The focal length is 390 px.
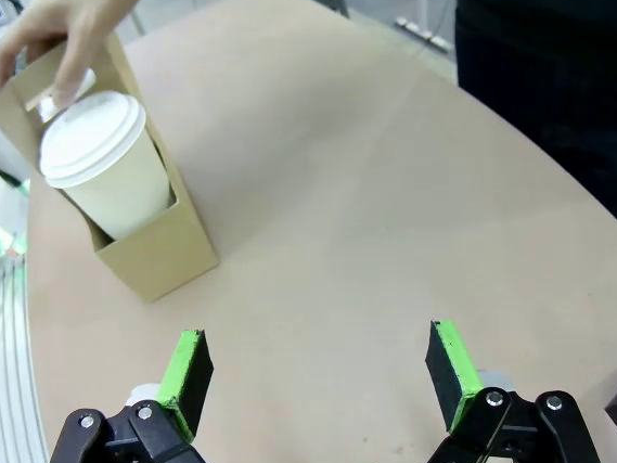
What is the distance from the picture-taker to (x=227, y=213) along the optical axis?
40.4 centimetres

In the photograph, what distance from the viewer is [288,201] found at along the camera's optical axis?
399mm

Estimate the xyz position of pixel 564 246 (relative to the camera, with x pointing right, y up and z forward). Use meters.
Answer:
(0.237, -0.013, 0.314)

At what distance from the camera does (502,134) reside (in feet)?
1.330

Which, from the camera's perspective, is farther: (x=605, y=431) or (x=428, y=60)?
(x=428, y=60)

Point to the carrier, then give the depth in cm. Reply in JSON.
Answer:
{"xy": [164, 259], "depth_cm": 32.6}

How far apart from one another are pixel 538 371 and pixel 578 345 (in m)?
0.045

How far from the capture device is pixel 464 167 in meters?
0.387

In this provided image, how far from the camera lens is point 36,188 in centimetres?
51.1

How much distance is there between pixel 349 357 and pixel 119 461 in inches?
8.94

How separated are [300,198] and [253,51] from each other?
348 mm

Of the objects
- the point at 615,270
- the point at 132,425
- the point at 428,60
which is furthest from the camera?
the point at 428,60

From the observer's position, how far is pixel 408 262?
1.101 feet

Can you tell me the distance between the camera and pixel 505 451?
9.0 centimetres

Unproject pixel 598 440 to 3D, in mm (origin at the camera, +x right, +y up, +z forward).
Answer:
(222, -159, 213)

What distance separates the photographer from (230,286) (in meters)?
0.352

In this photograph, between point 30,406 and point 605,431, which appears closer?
point 605,431

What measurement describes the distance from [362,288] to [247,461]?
16.9 cm

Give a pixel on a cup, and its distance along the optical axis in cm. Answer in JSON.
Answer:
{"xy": [99, 156], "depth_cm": 23.6}
